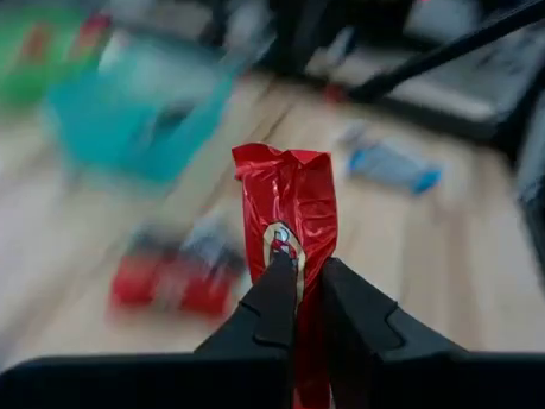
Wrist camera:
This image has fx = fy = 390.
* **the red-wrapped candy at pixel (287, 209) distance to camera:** 10.7 cm
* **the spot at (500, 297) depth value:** 33.9 cm
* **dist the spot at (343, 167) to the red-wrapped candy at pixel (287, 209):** 35.6 cm
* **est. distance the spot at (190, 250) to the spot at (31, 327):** 11.4 cm
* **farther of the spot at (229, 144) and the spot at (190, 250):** the spot at (229, 144)
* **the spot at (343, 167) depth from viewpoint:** 45.1 cm
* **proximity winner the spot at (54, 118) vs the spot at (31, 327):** the spot at (31, 327)
